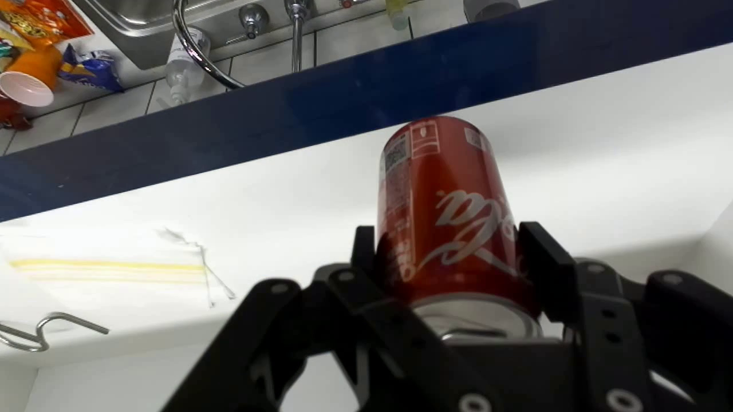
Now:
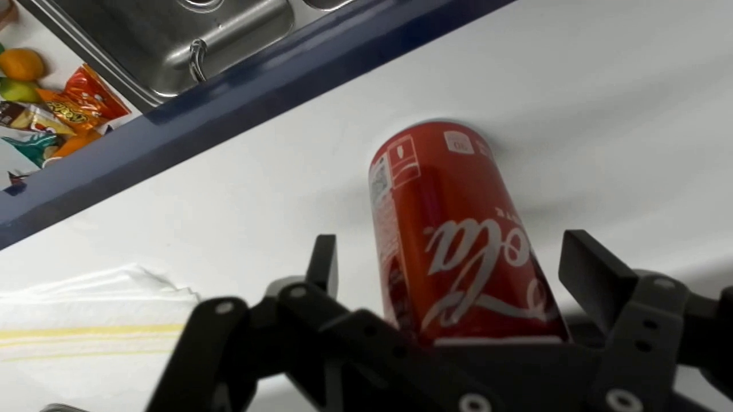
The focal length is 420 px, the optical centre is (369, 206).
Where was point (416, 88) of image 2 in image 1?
[378, 145]
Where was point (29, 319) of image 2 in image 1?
[64, 252]
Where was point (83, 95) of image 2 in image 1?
[45, 10]
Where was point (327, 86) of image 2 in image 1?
[321, 136]
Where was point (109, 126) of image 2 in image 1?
[69, 44]
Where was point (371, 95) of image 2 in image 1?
[349, 146]
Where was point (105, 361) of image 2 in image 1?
[114, 285]
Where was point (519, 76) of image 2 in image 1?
hidden
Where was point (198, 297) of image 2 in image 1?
[202, 249]
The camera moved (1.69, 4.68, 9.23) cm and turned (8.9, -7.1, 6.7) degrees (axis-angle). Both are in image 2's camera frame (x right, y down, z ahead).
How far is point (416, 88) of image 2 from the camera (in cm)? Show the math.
Match in image 1: (378, 145)
Lens distortion: small
Corrected for the turn = (378, 145) rotated by (-8.9, 7.1, -6.7) degrees = (427, 207)
Shift in y = 207 - 88 = 119 px
Pixels from centre = 207 - 206 = 1 px
Depth = (focal length * move down - pixels from centre * move ahead) / shift = (420 * 4.68 - 1 * 9.23) / 119 = (1965.6 - 9.23) / 119 = 1956.37 / 119 = 16.4 cm
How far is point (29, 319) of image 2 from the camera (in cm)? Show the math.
Match in image 1: (64, 252)
Lens distortion: small
Corrected for the turn = (64, 252) rotated by (-8.9, 7.1, -6.7) degrees = (139, 345)
Shift in x = 139 - 29 = 110 px
Pixels from centre = 139 - 369 = -230 px
Depth = (focal length * move right - pixels from centre * move ahead) / shift = (420 * 1.69 - (-230) * 9.23) / 110 = (709.8 - (-2122.9)) / 110 = 2832.7 / 110 = 25.8 cm
